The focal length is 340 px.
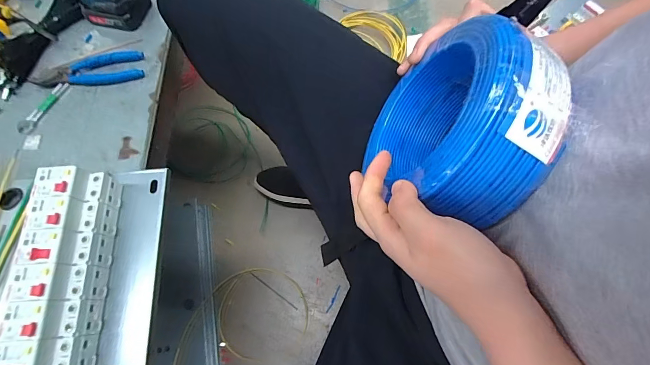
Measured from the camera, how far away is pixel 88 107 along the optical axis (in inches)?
20.02

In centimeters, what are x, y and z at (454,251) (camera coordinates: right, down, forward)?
(8.2, 4.4, 21.6)

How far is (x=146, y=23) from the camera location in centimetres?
56.8

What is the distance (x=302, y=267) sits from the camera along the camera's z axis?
84.2 centimetres

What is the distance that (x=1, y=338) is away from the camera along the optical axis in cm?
32.3

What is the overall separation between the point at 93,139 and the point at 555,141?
1.824 feet

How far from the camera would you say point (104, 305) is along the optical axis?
1.297ft

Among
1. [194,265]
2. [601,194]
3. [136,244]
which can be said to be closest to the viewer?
[601,194]

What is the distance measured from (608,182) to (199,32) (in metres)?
0.460

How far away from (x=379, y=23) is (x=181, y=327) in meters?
1.047

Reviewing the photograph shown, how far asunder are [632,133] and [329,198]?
1.019 feet

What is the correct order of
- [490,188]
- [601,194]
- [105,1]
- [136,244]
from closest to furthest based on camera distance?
[601,194] → [490,188] → [136,244] → [105,1]

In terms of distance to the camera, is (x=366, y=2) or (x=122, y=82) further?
(x=366, y=2)

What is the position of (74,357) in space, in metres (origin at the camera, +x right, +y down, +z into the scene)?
(-0.255, 0.178, 0.345)

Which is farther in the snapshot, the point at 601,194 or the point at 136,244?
the point at 136,244

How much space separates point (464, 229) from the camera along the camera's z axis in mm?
233

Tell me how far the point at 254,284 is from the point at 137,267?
42.8 cm

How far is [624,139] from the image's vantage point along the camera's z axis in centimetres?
21.9

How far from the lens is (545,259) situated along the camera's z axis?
0.233m

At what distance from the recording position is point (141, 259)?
426 mm

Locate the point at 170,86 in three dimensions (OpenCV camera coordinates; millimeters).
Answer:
(-267, -166, 590)

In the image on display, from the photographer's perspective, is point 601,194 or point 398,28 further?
point 398,28

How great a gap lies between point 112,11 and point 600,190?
652 mm
